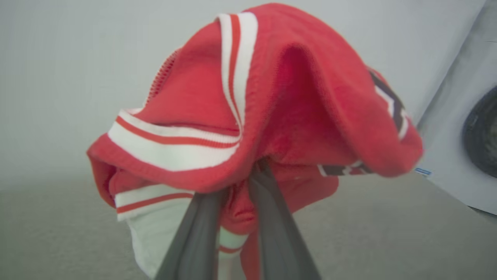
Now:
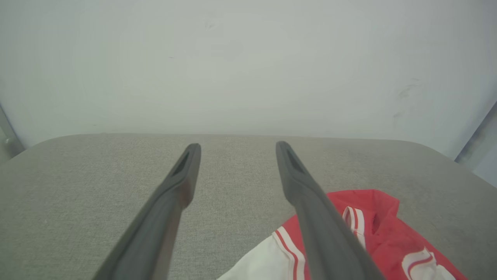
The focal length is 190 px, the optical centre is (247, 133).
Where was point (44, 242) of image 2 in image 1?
out of view
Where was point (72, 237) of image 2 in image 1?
out of view
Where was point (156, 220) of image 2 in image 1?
on the gripper
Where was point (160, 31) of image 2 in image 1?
[75, 52]
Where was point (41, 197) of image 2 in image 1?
out of view
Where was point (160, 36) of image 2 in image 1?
[77, 59]
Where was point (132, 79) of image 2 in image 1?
[45, 114]
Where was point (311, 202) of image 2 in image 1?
on the gripper
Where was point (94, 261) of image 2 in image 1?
out of view
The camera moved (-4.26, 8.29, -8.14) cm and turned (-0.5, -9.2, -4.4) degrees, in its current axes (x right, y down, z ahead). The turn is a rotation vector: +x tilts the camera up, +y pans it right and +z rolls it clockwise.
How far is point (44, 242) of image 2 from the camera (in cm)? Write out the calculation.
Match in image 1: out of view, so can't triangulate
Depth ≈ 21.7 cm
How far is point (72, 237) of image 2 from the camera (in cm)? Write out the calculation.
Match in image 1: out of view, so can't triangulate
Depth ≈ 22.6 cm
